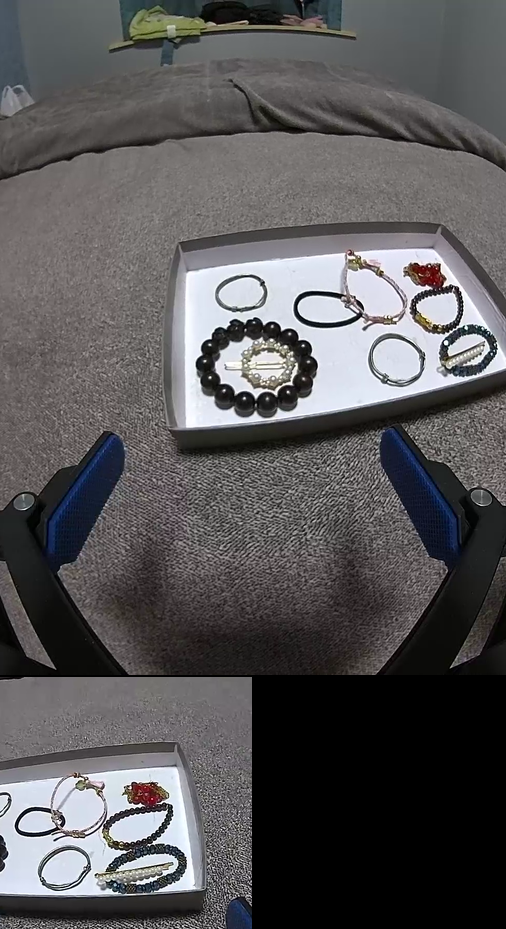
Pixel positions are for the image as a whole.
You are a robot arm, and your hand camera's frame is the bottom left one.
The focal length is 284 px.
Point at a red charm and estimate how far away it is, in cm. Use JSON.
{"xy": [145, 793], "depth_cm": 29.8}
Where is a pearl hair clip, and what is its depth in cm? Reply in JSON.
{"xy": [135, 875], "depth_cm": 24.0}
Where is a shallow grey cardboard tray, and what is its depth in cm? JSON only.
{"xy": [198, 845], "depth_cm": 23.3}
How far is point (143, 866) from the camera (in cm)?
24.9
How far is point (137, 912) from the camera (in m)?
0.220
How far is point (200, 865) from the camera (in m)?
0.220
